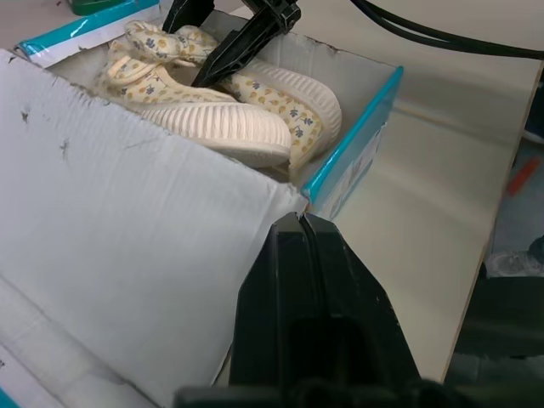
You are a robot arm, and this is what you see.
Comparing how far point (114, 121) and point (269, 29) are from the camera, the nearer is point (114, 121).
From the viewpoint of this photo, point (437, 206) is 253 millimeters away.
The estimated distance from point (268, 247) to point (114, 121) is 90 millimeters.
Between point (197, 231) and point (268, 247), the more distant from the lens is point (197, 231).
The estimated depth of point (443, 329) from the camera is 198 millimeters.
